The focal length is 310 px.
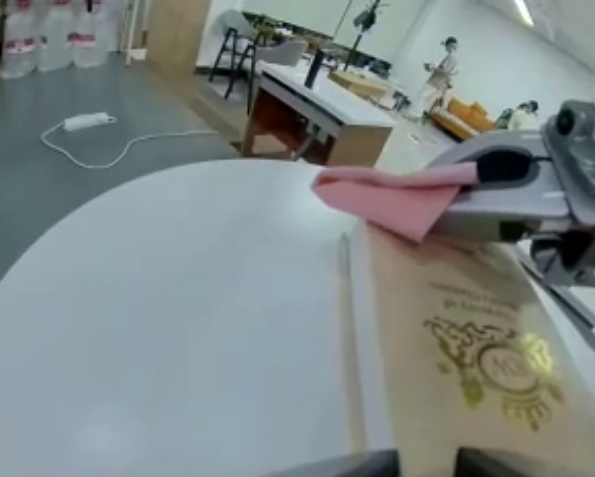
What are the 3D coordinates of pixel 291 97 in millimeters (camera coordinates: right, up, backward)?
(-55, 654, -1469)

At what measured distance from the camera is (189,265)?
8.13 inches

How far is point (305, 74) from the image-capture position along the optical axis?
159.3cm

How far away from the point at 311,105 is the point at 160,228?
1.329m

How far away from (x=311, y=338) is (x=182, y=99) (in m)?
2.781

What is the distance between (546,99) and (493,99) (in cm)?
97.9

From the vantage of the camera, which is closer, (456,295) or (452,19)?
(456,295)

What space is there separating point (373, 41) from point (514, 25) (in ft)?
8.349

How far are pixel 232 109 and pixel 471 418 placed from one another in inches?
123.88

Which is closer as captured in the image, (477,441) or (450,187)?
(477,441)

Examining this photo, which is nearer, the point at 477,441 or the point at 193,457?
the point at 477,441

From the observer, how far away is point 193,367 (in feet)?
0.508

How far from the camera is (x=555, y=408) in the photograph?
3.99 inches

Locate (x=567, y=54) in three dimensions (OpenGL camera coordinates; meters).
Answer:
(4.194, 3.555, -3.690)

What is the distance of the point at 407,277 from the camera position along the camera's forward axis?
0.555ft

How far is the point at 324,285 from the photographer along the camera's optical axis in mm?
215

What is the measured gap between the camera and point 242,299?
0.193 meters

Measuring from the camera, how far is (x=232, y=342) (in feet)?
0.556

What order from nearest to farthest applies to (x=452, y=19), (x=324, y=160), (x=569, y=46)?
(x=324, y=160), (x=569, y=46), (x=452, y=19)

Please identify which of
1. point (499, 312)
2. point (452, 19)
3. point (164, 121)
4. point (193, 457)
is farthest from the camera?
point (452, 19)

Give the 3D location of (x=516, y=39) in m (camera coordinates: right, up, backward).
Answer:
(3.448, 3.815, -4.219)

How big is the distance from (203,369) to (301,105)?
4.733 feet

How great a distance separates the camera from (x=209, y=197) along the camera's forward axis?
0.264 meters
